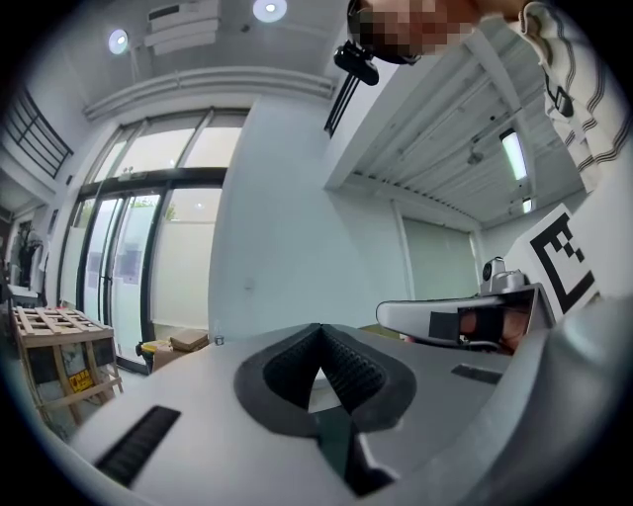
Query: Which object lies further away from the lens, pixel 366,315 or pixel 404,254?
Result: pixel 404,254
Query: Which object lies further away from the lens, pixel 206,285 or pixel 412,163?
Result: pixel 412,163
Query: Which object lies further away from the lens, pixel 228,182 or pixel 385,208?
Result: pixel 385,208
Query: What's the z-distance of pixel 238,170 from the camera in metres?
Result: 1.46
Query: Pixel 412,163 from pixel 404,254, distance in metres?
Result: 1.25
